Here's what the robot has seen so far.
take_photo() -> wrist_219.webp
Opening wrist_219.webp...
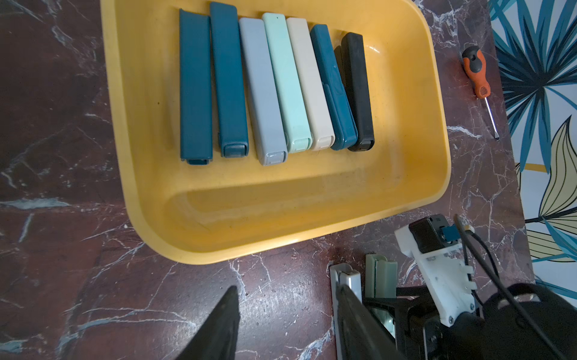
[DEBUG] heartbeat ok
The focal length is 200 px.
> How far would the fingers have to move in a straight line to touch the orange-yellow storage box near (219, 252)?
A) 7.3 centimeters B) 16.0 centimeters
A
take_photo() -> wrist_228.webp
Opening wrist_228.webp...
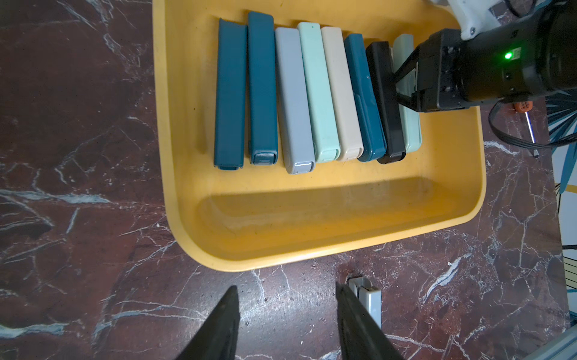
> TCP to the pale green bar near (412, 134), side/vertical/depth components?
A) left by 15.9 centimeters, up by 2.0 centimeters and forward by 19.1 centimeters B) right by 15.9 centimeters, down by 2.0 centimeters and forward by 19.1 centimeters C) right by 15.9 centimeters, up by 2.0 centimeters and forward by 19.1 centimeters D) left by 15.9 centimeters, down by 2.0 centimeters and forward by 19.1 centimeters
C
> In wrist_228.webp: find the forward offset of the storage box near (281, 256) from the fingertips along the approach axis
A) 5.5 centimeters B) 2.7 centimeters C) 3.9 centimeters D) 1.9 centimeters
A
